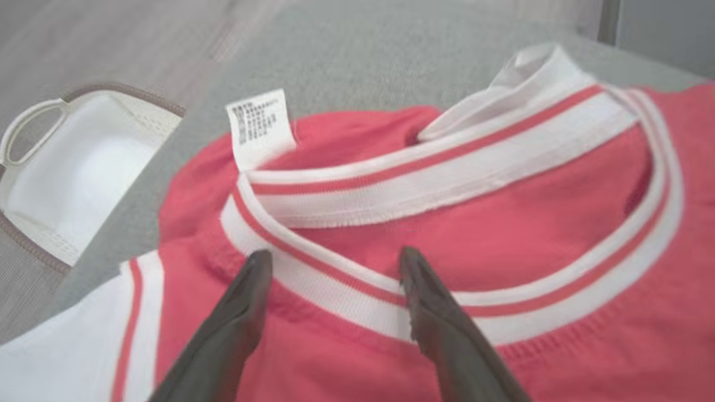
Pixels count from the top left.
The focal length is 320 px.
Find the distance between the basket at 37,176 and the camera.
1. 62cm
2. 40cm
2
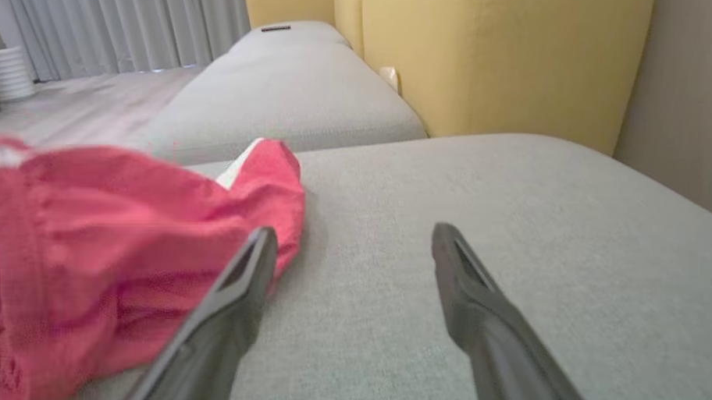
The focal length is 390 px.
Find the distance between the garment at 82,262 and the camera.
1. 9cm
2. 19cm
2
